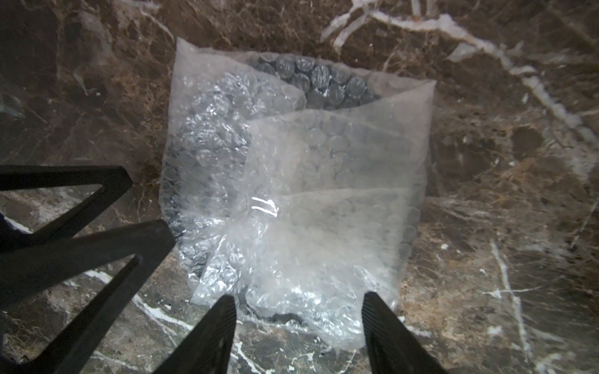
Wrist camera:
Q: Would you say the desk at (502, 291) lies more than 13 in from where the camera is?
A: No
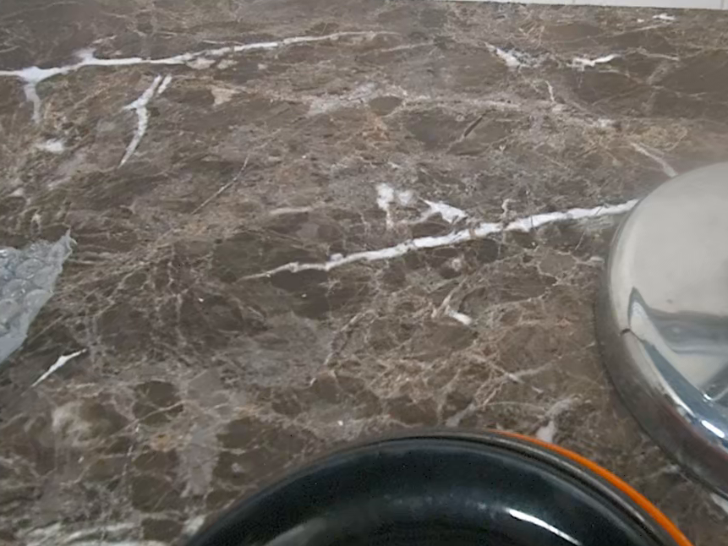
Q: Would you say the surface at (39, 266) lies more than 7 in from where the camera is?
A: Yes
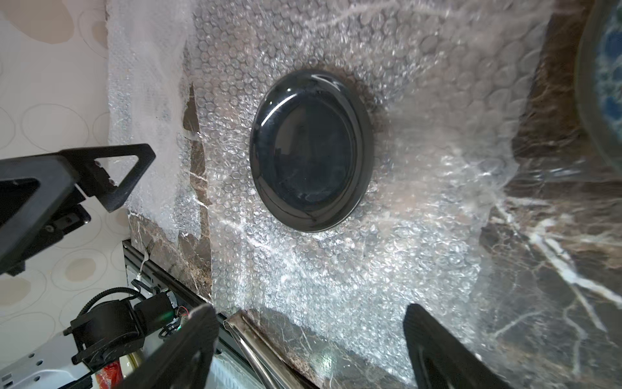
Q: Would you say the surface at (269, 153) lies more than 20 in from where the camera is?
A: No
